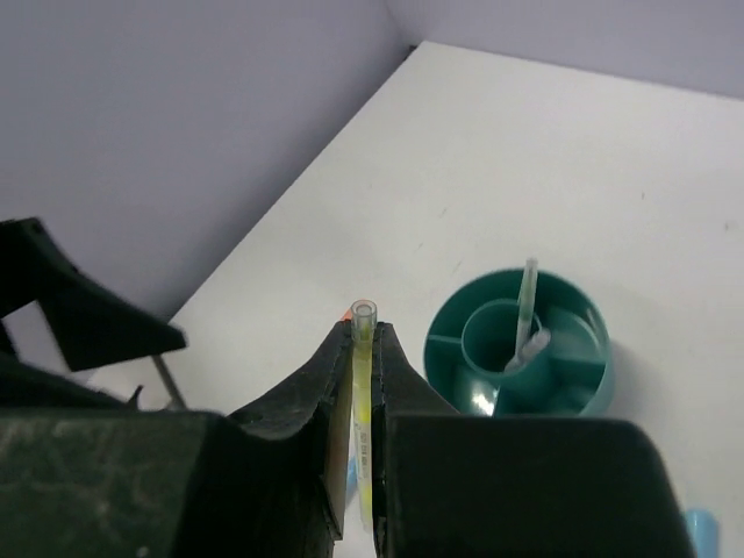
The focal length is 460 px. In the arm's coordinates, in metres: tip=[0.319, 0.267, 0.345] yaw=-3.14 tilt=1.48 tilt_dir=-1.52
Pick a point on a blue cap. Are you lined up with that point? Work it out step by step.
Blue cap: at (701, 522)
Going straight down, the gripper lands at: (551, 490)
Offset right in the picture ≈ 0.100 m
Offset up in the picture ≈ -0.030 m
Picture right, in the arm's axes = (cos(yaw), sin(yaw)) = (cos(-3.14), sin(-3.14)) = (-1.000, -0.002)
Picture up, in the arm's axes = (-sin(yaw), cos(yaw)) = (0.002, -1.000)
Move = offset right × picture right + offset up × picture up = 0.100 × (-1.000, -0.002) + (-0.030) × (0.002, -1.000) = (-0.100, 0.030) m
New position = tip + move = (0.319, 0.267) + (-0.100, 0.030) = (0.219, 0.297) m
Distance to move = √((-0.100)² + 0.030²) = 0.104 m
Lined up (within 0.02 m)? 0.104 ≥ 0.02, so no
